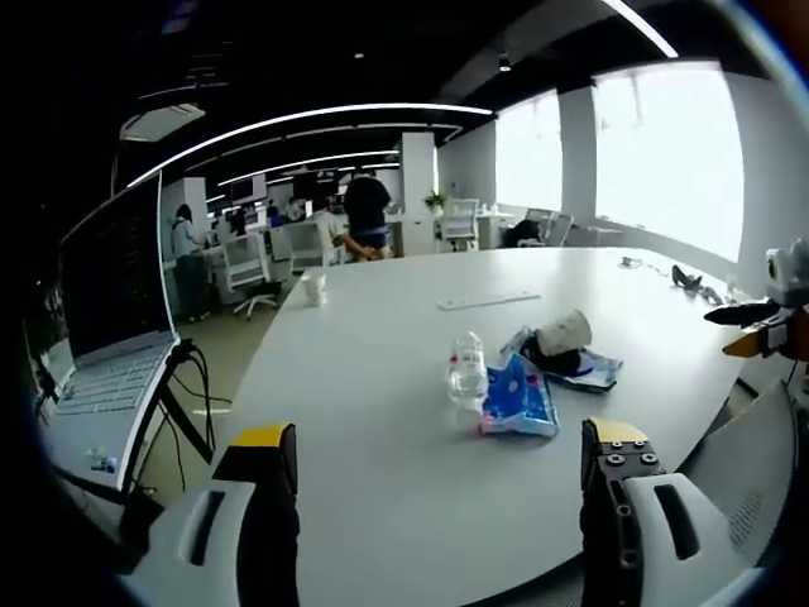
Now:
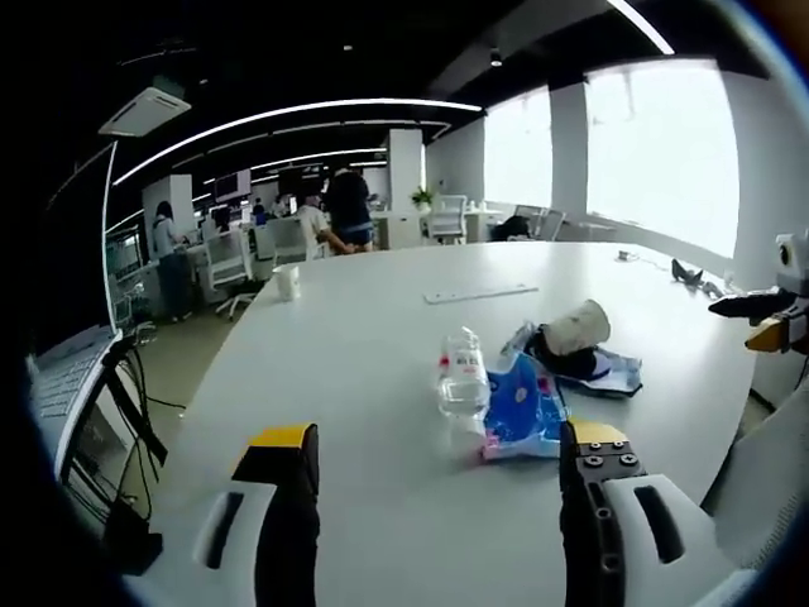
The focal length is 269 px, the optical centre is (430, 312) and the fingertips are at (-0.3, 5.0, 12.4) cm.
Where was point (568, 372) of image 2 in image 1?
[555, 369]
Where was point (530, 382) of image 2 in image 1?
[520, 377]
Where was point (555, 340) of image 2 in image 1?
[545, 343]
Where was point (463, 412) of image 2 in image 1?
[467, 397]
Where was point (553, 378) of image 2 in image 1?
[541, 375]
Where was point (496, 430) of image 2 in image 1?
[492, 412]
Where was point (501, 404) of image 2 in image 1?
[497, 392]
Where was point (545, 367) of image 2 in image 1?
[535, 365]
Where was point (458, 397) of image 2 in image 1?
[464, 387]
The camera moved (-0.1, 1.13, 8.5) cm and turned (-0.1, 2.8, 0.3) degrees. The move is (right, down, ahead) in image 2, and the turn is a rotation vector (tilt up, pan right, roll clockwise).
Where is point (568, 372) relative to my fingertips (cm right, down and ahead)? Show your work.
Same point in image 1: (555, 369)
Lens distortion: too large to triangulate
Estimated depth ≈ 31.4 cm
Right of the camera ≈ 18.1 cm
Down from the camera ≈ 7.9 cm
From the fingertips = (right, down, depth) - fingertips = (18.1, 7.9, 31.4) - (-0.3, 5.0, 12.4) = (18.4, 2.9, 19.0) cm
Between the fingers? no
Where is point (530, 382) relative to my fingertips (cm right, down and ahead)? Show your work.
Same point in image 1: (520, 377)
Lens distortion: small
With the camera's turn undone = (520, 377) rotated by (0.1, -2.8, -0.3) degrees = (506, 375)
Shift in x = 506 - 530 = -24 px
Pixels from centre = 506 - 430 = 76 px
Depth = (focal length * move right - pixels from centre * move ahead) / shift = (269 * (-0.1) - 76 * 8.5) / (-24) = (-26.9 - 646) / (-24) = -672.9 / (-24) = 28.0 cm
Right of the camera ≈ 11.2 cm
Down from the camera ≈ 7.9 cm
From the fingertips = (right, down, depth) - fingertips = (11.2, 7.9, 28.0) - (-0.3, 5.0, 12.4) = (11.5, 2.9, 15.6) cm
Between the fingers? no
